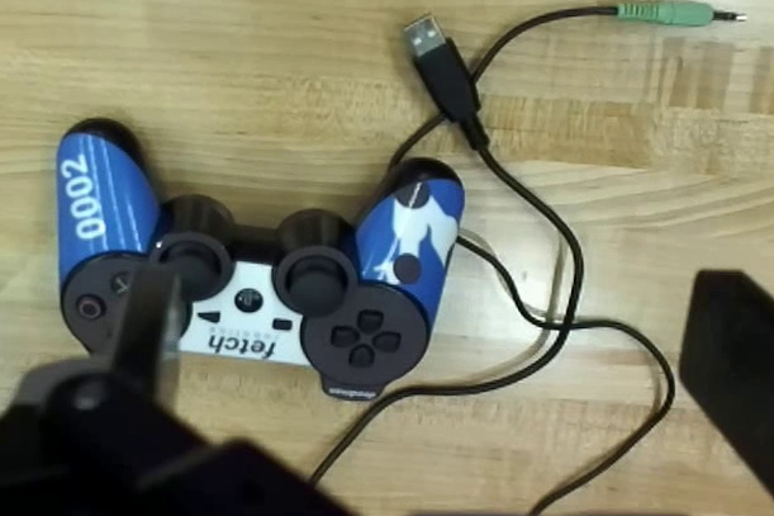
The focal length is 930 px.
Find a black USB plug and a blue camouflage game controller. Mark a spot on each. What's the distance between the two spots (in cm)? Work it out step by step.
Black USB plug: pixel (441, 65), depth ≈ 34.3 cm
Blue camouflage game controller: pixel (310, 290), depth ≈ 32.1 cm
Offset in the image plane ≈ 9.5 cm
Depth offset = 34.3 − 32.1 = 2.2 cm
Distance = √(offset in the image plane² + depth offset²) = √(9.5² + 2.2²) = 9.8 cm
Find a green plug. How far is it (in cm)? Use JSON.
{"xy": [654, 12], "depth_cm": 34.7}
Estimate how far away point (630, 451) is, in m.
0.417
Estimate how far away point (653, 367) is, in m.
0.403
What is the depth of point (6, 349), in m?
0.393
